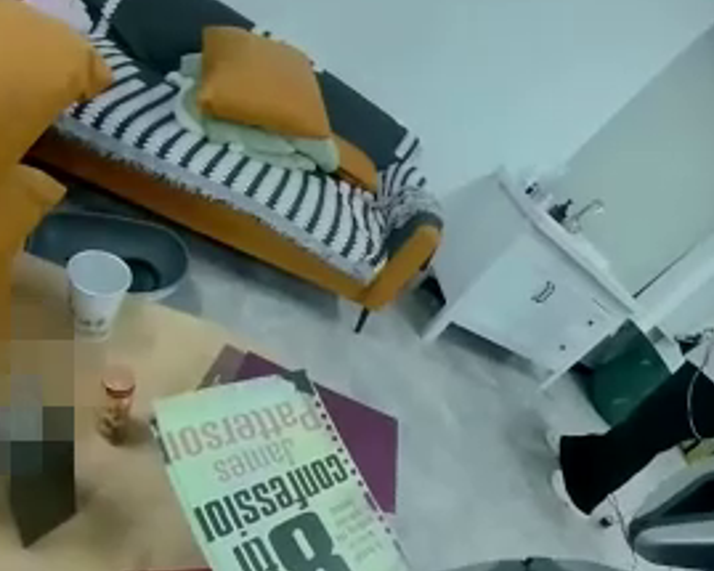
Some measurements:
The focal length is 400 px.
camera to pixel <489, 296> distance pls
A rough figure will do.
I'd estimate 177 cm.
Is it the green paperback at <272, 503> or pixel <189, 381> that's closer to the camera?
the green paperback at <272, 503>
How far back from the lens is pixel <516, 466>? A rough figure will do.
Roughly 149 cm.
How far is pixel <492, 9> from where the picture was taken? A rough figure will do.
Somewhere near 151 cm.
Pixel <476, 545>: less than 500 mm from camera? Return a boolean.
false
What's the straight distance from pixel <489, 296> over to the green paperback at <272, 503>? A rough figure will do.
158 cm or so.
